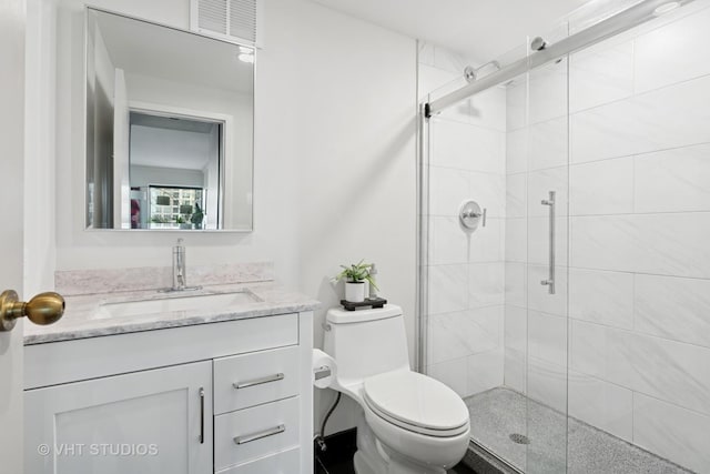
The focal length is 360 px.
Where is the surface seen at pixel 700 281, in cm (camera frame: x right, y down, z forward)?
(148, 19, 154)

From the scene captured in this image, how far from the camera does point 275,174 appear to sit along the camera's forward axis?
1.73 metres

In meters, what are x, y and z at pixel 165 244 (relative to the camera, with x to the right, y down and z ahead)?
(-0.80, 0.03, 1.52)

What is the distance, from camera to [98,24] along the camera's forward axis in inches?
55.2

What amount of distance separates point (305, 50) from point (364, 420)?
183 centimetres

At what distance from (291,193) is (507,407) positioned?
5.64 ft

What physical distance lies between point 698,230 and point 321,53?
6.25 ft

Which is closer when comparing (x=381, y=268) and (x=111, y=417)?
(x=111, y=417)

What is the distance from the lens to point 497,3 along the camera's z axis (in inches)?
71.1

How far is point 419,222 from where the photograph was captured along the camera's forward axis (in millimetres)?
2162

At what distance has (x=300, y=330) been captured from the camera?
4.08 ft

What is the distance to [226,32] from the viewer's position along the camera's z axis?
1.62 metres

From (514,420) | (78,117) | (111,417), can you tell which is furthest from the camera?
(514,420)

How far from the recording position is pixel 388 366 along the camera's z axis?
70.9 inches

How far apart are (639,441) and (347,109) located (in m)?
2.17

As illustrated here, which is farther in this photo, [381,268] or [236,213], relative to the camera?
[381,268]

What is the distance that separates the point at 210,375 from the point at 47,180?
898 mm

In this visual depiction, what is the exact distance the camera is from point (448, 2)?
70.7 inches

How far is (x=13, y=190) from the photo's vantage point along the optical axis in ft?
1.85

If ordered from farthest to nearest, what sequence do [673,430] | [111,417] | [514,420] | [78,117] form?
1. [514,420]
2. [673,430]
3. [78,117]
4. [111,417]

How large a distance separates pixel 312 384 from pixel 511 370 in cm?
139

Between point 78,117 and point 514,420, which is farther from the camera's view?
point 514,420

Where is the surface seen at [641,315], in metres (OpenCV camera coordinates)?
(1.37, 0.38, 1.73)
